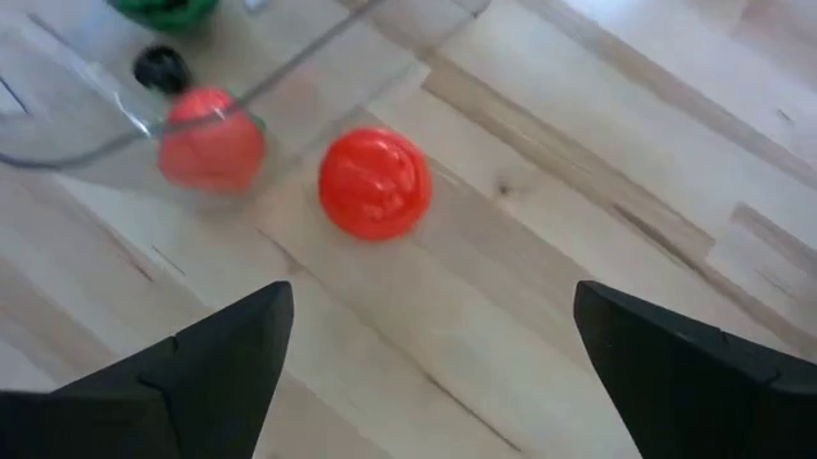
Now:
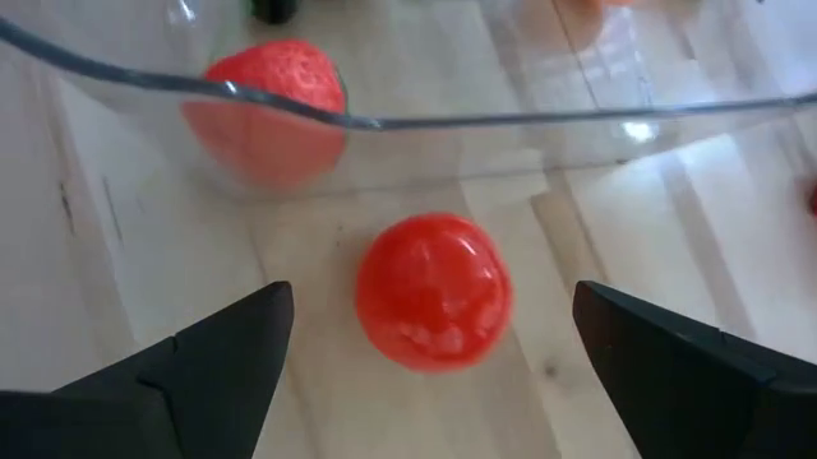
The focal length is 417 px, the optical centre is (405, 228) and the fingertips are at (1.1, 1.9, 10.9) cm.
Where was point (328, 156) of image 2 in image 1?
[257, 144]
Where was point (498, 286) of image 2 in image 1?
[407, 154]
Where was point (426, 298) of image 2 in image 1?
[364, 189]
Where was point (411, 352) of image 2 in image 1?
[382, 225]
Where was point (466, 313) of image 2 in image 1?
[393, 183]
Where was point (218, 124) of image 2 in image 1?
[180, 162]
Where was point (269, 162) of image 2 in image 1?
[226, 171]
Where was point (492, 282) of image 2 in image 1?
[401, 155]
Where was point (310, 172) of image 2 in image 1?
[256, 162]
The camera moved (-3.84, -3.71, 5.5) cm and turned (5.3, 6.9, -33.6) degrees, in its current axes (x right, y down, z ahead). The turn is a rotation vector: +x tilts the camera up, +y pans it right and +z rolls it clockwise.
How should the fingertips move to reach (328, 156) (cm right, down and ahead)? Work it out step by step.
Match in image 1: (257, 144)
Lens distortion: small
With the camera's turn undone = (257, 144) rotated by (-5.3, -6.9, 33.6) degrees = (268, 96)
Disparity in x = 268 - 328 = -60 px
Pixels from centre = 268 - 405 = -137 px
Depth = (focal length · move right - pixels from centre · move ahead) / disparity = (417 · (-3.84) - (-137) · 5.5) / (-60) = (-1601.28 - (-753.5)) / (-60) = -847.78 / (-60) = 14.1 cm
Right of the camera = (x - centre x) · depth / focal length = (328 - 405) · 14.1 / 417 = -2.6 cm
Down from the camera = (y - centre y) · depth / focal length = (156 - 228) · 14.1 / 417 = -2.4 cm
Offset = (right, down, depth) - fingertips = (-2.6, -2.4, 14.1) - (1.1, 1.9, 10.9) = (-3.7, -4.3, 3.2) cm
If I closed now, would that point be between the fingertips? no
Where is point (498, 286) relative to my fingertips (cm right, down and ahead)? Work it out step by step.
Match in image 1: (407, 154)
Lens distortion: small
With the camera's turn undone = (407, 154) rotated by (-5.3, -6.9, 33.6) degrees = (389, 190)
Disparity in x = 389 - 498 = -109 px
Pixels from centre = 389 - 405 = -16 px
Depth = (focal length · move right - pixels from centre · move ahead) / disparity = (417 · (-3.84) - (-16) · 5.5) / (-109) = (-1601.28 - (-88)) / (-109) = -1513.28 / (-109) = 13.9 cm
Right of the camera = (x - centre x) · depth / focal length = (498 - 405) · 13.9 / 417 = 3.1 cm
Down from the camera = (y - centre y) · depth / focal length = (286 - 228) · 13.9 / 417 = 1.9 cm
Offset = (right, down, depth) - fingertips = (3.1, 1.9, 13.9) - (1.1, 1.9, 10.9) = (2.0, 0.0, 3.0) cm
If I closed now, would that point be between the fingertips? no
